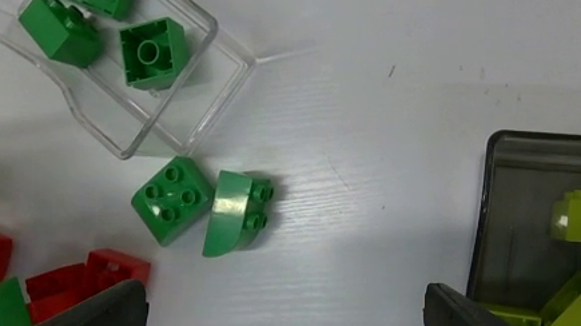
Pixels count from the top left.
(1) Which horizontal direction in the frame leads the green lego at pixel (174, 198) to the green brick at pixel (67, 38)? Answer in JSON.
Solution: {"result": "left"}
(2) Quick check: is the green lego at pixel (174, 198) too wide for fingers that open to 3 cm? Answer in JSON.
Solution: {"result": true}
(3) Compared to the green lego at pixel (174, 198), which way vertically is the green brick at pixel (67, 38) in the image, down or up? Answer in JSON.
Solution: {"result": "up"}
